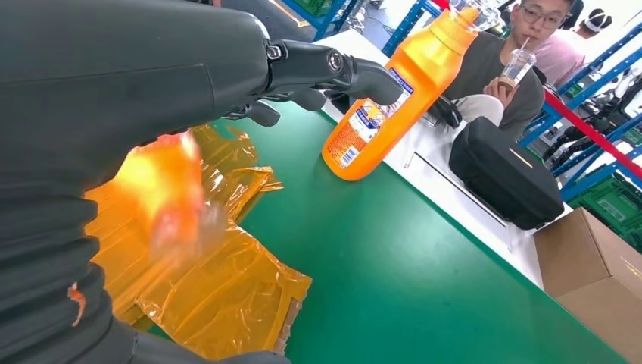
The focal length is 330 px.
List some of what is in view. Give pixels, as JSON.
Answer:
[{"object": "bottle", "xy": [166, 189]}]

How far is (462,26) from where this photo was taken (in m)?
0.37
